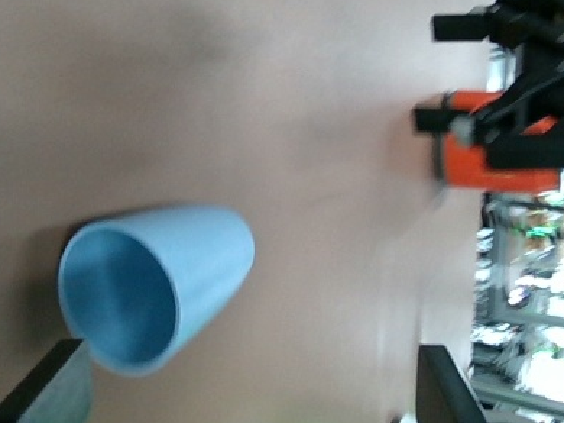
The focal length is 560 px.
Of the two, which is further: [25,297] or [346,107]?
[346,107]

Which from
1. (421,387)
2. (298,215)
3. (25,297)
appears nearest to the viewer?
(421,387)

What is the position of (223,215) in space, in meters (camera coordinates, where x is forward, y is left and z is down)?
(0.360, 0.037, 0.002)

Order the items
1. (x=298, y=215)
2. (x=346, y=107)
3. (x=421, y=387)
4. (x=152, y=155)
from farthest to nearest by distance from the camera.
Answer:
(x=346, y=107) > (x=298, y=215) > (x=152, y=155) > (x=421, y=387)

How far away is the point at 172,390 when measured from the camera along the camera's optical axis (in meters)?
0.411

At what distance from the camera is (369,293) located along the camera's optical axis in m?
0.743

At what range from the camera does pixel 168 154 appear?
0.375 meters

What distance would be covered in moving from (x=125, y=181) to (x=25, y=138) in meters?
0.074

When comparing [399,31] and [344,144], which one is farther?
[399,31]

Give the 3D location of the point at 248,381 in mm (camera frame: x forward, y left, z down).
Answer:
(501, 29, 147)

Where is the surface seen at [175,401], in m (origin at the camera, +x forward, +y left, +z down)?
(0.416, 0.076, 0.136)

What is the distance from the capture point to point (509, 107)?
0.337 m

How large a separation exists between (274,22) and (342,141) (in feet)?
0.612

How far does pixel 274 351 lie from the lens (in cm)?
53.4

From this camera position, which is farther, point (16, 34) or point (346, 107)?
point (346, 107)

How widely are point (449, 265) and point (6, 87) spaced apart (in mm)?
1009

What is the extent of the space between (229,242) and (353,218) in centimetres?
34.9

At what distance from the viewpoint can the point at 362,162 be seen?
0.673 m

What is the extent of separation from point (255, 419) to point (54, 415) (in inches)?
16.15

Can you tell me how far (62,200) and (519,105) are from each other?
27.4 centimetres

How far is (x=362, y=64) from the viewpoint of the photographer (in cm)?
63.9

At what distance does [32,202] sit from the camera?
0.951ft

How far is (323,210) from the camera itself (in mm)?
594
